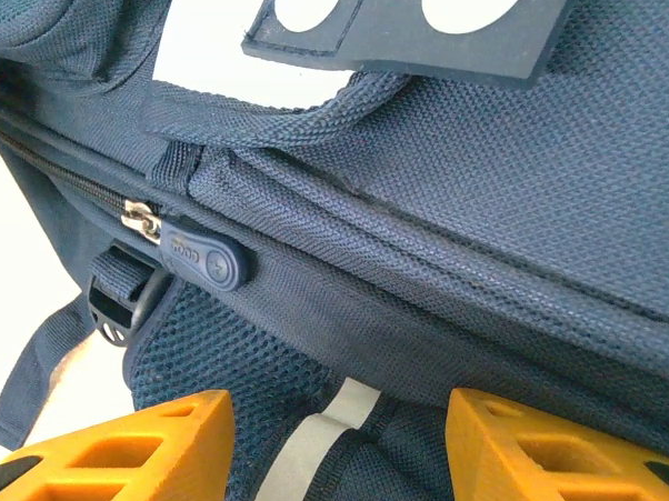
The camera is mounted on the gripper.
[request] What's the depth of the spot at pixel x=363, y=394 in this frame? Roughly is fine.
[reply] Roughly 12cm.
[request] In the actual world, the spot at pixel x=576, y=416 is how far from the spot at pixel x=3, y=247? Roughly is fine.
[reply] Roughly 36cm.
[request] Determine whether the spot at pixel x=340, y=59 is positioned at a distance of less than 3cm from the camera.
[reply] Nope.
[request] How far into the scene is the spot at pixel x=46, y=498, counting from the camera? Roughly is fine.
[reply] Roughly 6cm.
[request] What distance is the spot at pixel x=3, y=247 from the camera at? Roughly is fine.
[reply] Roughly 31cm.
[request] the depth at the spot at pixel x=88, y=194? Roughly is fine.
[reply] Roughly 15cm.
